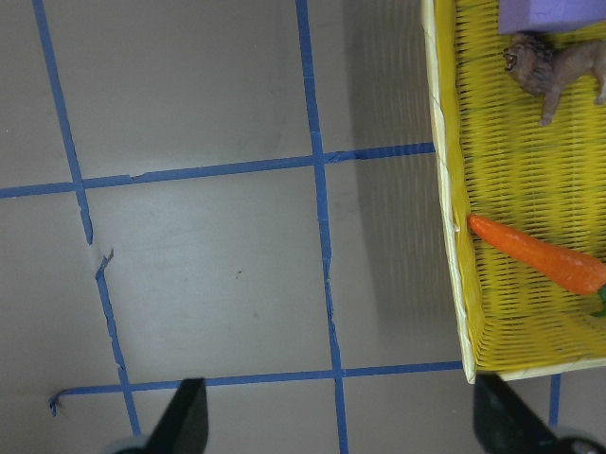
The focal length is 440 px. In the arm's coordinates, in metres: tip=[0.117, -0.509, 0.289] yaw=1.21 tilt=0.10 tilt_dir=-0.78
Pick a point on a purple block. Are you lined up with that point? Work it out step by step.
Purple block: at (518, 14)
Going straight down, the gripper lands at: (330, 229)
Error right in the image ≈ 0.149 m
Error up in the image ≈ 0.181 m
Image right, in the arm's axes = (cos(yaw), sin(yaw)) = (cos(1.21), sin(1.21)) = (0.353, 0.936)
Image up, in the arm's axes = (-sin(yaw), cos(yaw)) = (-0.936, 0.353)
Move = error right × image right + error up × image up = 0.149 × (0.353, 0.936) + 0.181 × (-0.936, 0.353) = (-0.117, 0.203) m
Target = tip + move = (0.117, -0.509) + (-0.117, 0.203) = (0.000, -0.306) m
Length of the move = √((-0.117)² + 0.203²) = 0.234 m
Lined up (within 0.02 m)? 0.234 ≥ 0.02, so no
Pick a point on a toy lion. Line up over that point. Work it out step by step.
Toy lion: at (543, 70)
Going straight down, the gripper lands at: (330, 229)
Error right in the image ≈ 0.177 m
Error up in the image ≈ 0.140 m
Image right, in the arm's axes = (cos(yaw), sin(yaw)) = (cos(1.21), sin(1.21)) = (0.353, 0.936)
Image up, in the arm's axes = (-sin(yaw), cos(yaw)) = (-0.936, 0.353)
Move = error right × image right + error up × image up = 0.177 × (0.353, 0.936) + 0.140 × (-0.936, 0.353) = (-0.069, 0.215) m
Target = tip + move = (0.117, -0.509) + (-0.069, 0.215) = (0.048, -0.294) m
Length of the move = √((-0.069)² + 0.215²) = 0.226 m
Lined up before moving (within 0.02 m)? 0.226 ≥ 0.02, so no
